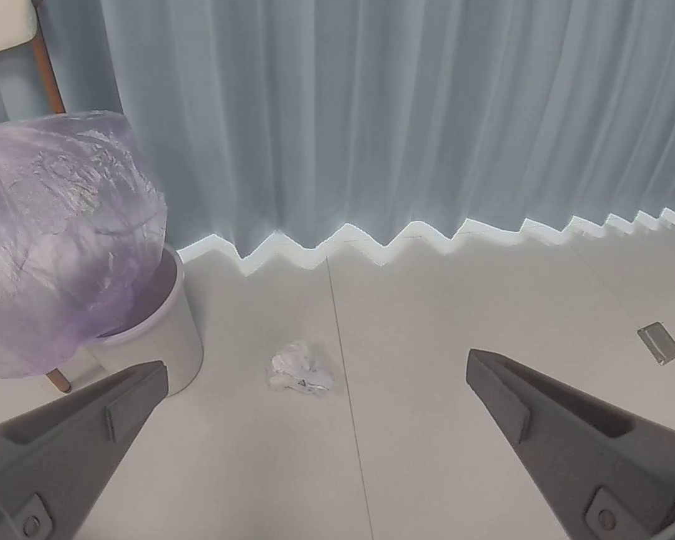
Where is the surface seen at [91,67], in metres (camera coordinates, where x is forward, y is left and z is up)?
(0.494, 0.531, 0.410)

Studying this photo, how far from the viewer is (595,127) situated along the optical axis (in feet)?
2.225

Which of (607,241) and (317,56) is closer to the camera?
(317,56)

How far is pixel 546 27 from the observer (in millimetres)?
496

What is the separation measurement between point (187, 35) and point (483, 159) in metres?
0.716

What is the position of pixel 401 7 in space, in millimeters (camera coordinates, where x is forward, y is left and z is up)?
(470, -124, 473)

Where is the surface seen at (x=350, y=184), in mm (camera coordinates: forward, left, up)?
(779, -34, 207)

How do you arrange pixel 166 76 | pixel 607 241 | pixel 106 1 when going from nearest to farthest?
pixel 106 1, pixel 166 76, pixel 607 241

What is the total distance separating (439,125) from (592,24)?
45.0cm

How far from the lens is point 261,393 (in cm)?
59.3

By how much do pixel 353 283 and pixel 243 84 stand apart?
50.8cm

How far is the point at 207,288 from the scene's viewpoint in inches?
29.83

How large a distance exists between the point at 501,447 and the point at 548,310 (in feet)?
1.195

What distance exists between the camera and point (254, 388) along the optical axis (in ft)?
1.967

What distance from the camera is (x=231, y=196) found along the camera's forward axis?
2.267 ft

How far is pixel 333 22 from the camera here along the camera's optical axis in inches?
19.37

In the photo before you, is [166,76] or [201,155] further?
[201,155]

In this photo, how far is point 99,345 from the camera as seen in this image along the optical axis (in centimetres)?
40.0

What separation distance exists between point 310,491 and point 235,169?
0.615 metres

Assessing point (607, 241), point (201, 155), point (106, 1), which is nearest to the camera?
point (106, 1)

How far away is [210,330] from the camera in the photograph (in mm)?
681

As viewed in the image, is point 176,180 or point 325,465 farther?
point 176,180

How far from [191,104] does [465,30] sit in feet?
1.975
